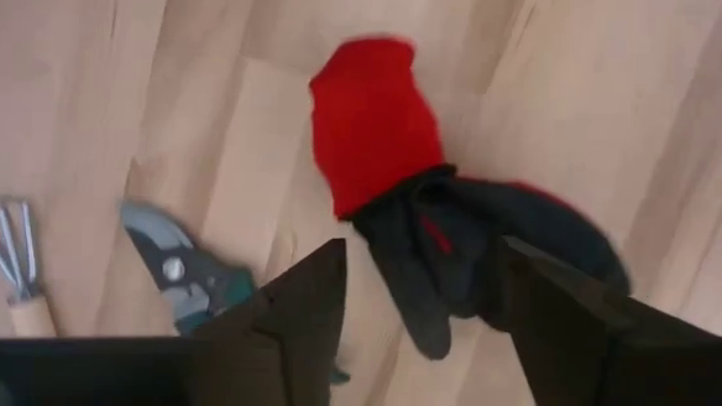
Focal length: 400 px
* **finger-to-glove at 429,215 gap:** 3.1 inches
